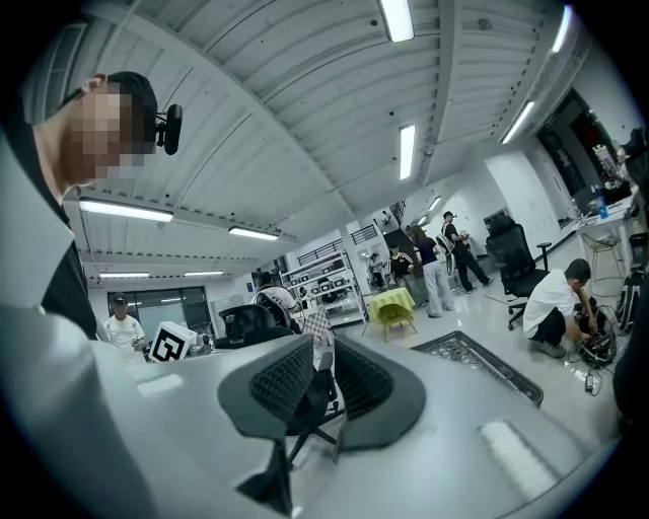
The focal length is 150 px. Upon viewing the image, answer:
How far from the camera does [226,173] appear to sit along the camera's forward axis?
1654 mm

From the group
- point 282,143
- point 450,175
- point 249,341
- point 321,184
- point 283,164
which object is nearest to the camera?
point 249,341

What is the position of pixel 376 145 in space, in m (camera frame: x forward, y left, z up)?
(1.972, -0.831, 1.772)

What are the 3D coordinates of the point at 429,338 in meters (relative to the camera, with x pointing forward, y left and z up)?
(1.704, -1.451, -1.070)

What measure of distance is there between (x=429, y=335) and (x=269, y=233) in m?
3.323

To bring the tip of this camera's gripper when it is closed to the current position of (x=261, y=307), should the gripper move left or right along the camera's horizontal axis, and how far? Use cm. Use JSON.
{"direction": "left", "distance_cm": 30.5}

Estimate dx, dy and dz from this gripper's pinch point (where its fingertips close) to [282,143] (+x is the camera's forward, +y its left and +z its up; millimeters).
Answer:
(1451, 484, 1464)

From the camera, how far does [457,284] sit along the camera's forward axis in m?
2.974

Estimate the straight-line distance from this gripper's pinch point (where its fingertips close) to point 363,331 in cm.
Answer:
325.2

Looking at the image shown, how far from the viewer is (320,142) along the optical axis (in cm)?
171.8

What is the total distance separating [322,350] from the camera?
2640 mm

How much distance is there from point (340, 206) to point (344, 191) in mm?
608

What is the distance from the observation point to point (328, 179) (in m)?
2.285

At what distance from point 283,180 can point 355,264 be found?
2664mm

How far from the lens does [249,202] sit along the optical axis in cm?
239.5

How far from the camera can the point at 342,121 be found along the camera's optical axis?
4.800ft

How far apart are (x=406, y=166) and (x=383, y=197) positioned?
67.58 inches

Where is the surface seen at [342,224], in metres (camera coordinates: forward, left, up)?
(4.147, -0.532, 0.976)

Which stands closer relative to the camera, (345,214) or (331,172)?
(331,172)

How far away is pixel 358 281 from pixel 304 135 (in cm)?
332.3

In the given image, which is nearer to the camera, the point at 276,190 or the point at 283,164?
the point at 283,164

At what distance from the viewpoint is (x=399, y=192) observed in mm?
3522

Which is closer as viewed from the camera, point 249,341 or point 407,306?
point 249,341

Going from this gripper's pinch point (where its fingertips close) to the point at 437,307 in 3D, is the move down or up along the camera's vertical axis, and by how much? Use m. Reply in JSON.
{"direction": "down", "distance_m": 0.766}

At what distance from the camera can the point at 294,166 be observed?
200.4cm

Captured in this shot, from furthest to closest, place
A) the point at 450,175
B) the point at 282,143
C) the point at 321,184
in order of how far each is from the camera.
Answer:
the point at 450,175
the point at 321,184
the point at 282,143

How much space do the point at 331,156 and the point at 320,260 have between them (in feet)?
8.124
